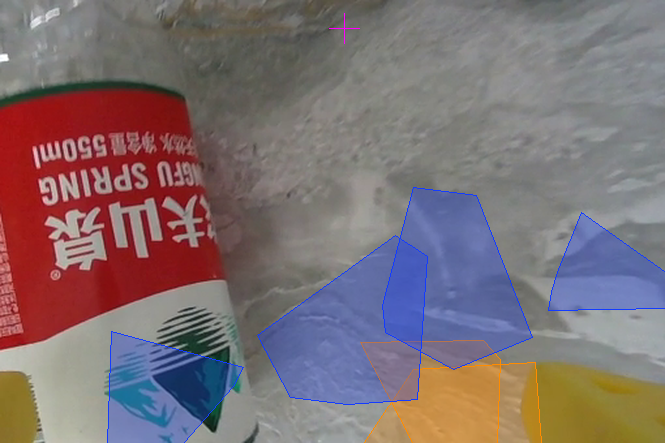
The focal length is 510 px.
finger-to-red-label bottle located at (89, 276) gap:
2 inches
